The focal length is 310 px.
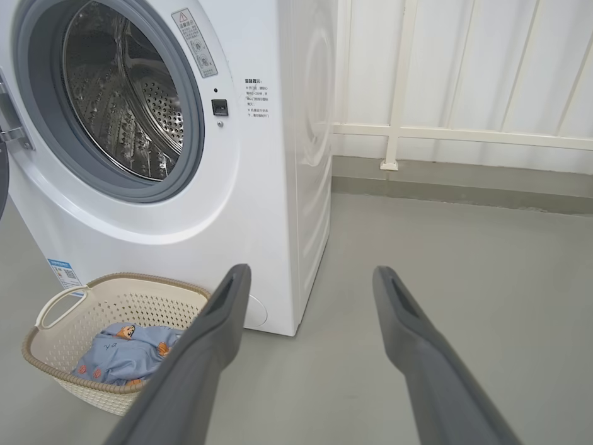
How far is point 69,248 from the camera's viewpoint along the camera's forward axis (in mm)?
638

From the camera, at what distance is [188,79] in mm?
412

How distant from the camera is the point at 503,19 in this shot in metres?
0.952

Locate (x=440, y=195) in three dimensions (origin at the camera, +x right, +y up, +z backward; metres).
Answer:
(0.533, 0.098, -1.133)

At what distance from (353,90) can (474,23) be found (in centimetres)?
43.5

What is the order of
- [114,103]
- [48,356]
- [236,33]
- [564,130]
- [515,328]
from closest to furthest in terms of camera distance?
[236,33]
[48,356]
[515,328]
[114,103]
[564,130]

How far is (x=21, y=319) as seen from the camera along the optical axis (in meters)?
0.713

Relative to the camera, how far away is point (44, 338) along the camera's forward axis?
518mm

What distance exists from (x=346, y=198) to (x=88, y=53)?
88.1 centimetres

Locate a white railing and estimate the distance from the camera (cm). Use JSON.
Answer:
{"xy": [498, 139], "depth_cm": 109.3}

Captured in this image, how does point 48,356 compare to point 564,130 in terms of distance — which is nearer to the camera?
point 48,356

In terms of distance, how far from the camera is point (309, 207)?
23.71 inches

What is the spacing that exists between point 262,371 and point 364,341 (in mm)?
206

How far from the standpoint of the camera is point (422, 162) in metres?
1.297

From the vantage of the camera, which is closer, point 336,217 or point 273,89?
point 273,89

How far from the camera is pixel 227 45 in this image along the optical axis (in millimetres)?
365

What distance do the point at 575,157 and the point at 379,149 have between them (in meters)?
0.737

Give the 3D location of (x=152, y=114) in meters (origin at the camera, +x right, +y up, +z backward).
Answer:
(-0.386, 0.291, -0.835)
